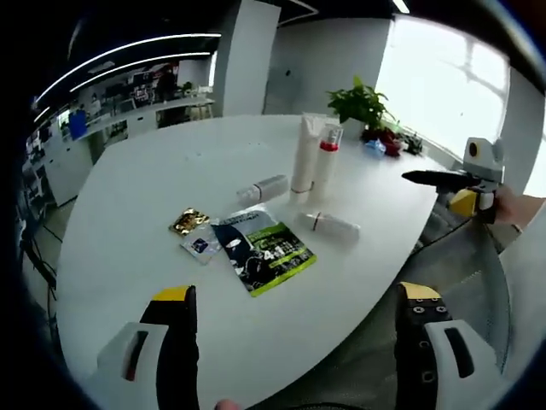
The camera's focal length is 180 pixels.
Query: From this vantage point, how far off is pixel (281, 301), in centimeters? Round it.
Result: about 22 cm
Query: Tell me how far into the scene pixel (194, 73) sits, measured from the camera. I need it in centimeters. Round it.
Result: about 370 cm
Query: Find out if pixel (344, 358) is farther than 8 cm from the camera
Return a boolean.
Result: true
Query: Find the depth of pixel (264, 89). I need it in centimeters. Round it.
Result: about 246 cm
